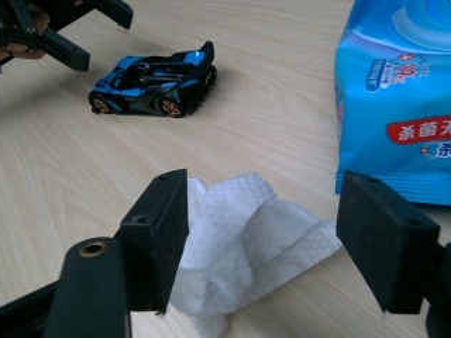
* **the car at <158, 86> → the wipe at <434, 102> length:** 20.9cm
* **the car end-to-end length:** 13.0cm
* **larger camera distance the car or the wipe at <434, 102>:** the car
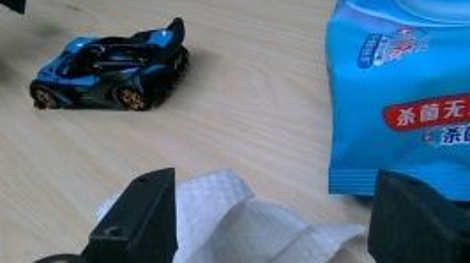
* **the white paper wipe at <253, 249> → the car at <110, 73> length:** 18.3cm
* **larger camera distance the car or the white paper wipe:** the car
